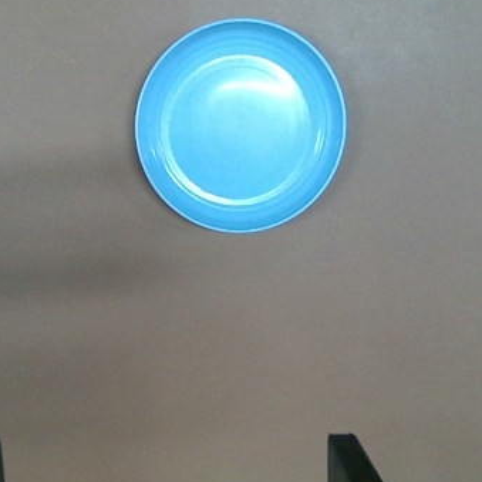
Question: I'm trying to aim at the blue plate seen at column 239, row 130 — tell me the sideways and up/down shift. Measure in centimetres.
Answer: right: 4.9, then up: 12.5

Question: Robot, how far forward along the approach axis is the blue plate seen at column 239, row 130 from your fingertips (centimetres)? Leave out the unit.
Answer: 38.7

